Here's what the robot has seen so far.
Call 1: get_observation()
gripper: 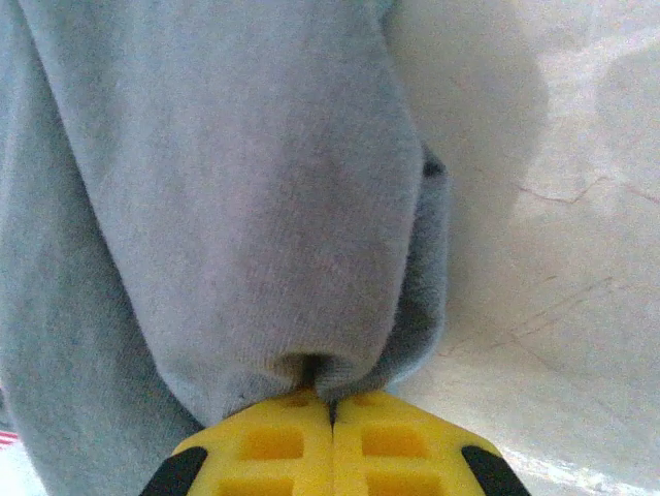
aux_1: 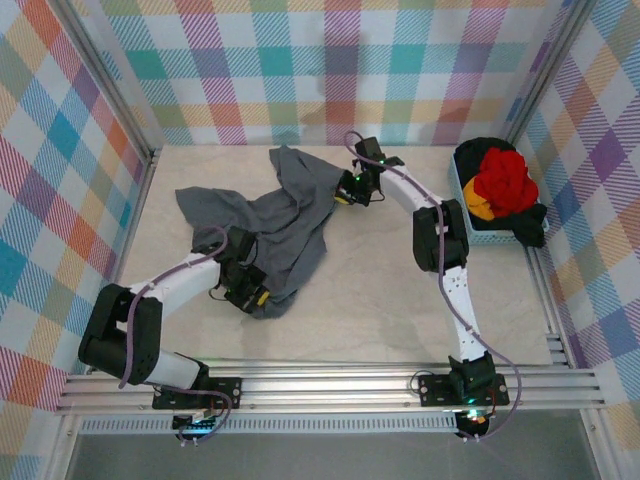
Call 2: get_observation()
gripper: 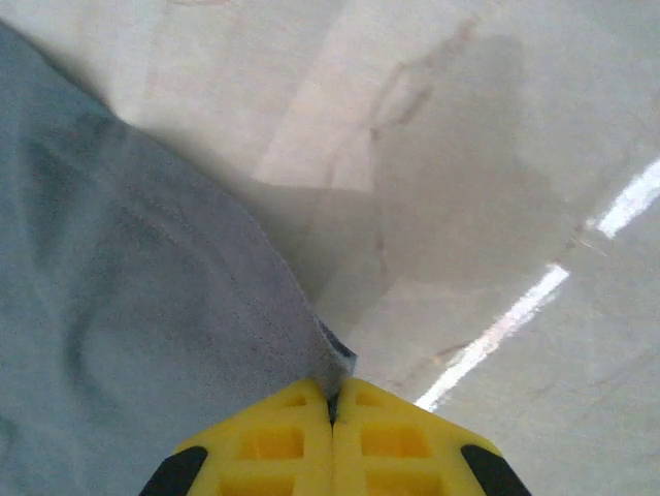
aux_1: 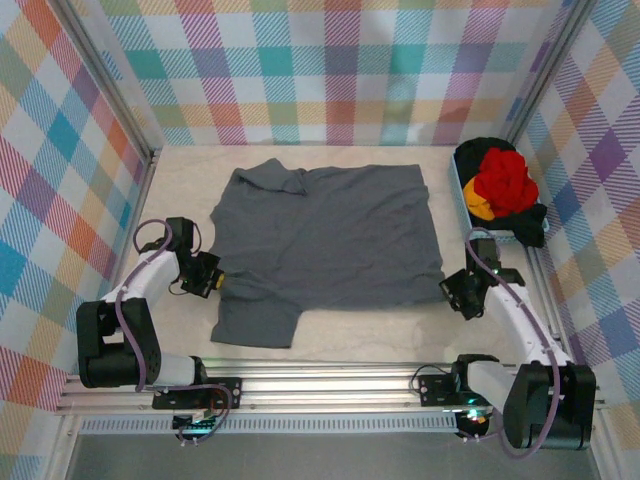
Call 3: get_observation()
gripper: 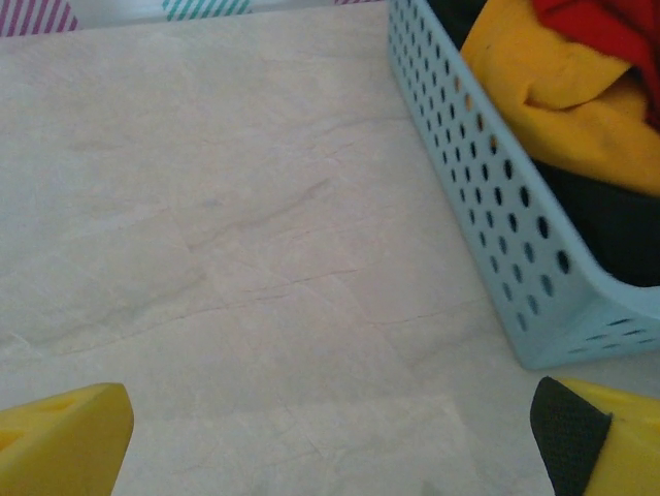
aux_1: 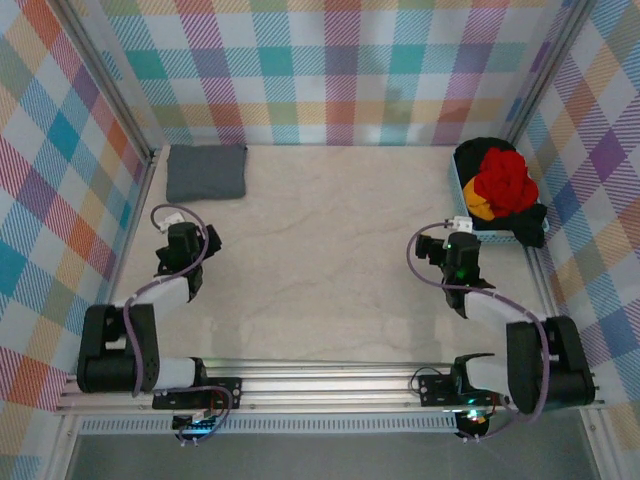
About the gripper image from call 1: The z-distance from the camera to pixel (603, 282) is 7.7 centimetres.
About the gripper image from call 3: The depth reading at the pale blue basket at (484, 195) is 18.7 centimetres.
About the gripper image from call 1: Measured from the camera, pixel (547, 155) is 7.8 centimetres away.
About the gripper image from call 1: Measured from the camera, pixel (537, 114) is 7.7 centimetres away.
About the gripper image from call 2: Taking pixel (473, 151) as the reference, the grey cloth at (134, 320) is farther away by 5.2 centimetres.
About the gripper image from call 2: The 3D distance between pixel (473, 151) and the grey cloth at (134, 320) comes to 13.7 centimetres.
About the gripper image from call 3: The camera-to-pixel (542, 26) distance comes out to 16.7 centimetres.
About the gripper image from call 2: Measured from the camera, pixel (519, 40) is 9.6 centimetres away.
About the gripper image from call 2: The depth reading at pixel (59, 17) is 12.8 centimetres.
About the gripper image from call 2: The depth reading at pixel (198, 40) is 11.8 centimetres.
